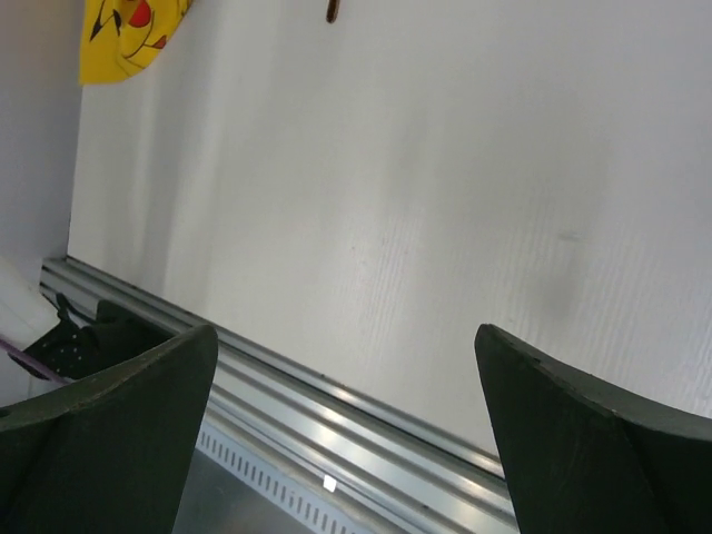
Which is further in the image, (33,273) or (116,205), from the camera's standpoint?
(33,273)

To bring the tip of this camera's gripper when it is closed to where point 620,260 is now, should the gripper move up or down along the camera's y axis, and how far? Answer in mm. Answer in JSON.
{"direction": "up", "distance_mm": 27}

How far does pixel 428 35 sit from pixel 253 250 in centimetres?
26.6

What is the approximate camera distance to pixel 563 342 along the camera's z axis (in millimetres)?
303

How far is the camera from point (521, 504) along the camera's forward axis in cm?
11.1

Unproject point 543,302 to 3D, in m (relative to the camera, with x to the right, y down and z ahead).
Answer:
(0.133, 0.022, 0.309)

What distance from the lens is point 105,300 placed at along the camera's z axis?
0.626 meters

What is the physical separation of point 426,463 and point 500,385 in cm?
27.0

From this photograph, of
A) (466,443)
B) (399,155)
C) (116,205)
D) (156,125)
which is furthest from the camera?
(116,205)

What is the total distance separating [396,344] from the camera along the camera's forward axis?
375 millimetres

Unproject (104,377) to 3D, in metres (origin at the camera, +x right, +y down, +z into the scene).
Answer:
(-0.055, 0.023, 0.094)

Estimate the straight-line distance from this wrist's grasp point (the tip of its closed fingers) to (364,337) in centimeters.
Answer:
24.7

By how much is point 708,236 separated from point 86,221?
74.7 centimetres

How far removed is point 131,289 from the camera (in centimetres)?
60.3

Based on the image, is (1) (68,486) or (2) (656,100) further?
(2) (656,100)

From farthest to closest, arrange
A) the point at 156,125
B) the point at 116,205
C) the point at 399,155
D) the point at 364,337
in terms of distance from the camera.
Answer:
the point at 116,205
the point at 156,125
the point at 364,337
the point at 399,155

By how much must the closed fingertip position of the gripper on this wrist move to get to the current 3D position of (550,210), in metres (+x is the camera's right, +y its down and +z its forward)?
(0.140, -0.062, 0.156)

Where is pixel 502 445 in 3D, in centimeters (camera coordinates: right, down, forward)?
(4.2, 5.0, 12.4)

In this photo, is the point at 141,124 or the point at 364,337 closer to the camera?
the point at 364,337

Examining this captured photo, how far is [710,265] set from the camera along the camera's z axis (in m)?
0.258

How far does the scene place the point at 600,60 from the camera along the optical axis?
0.936 feet

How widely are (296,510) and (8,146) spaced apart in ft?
2.240

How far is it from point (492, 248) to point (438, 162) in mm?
81

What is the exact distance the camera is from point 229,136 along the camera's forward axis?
0.482 m

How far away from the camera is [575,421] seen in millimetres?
84

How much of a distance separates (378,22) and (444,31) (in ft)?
0.214

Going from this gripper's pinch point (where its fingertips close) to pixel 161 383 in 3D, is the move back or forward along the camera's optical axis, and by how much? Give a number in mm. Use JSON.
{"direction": "back", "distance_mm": 44}
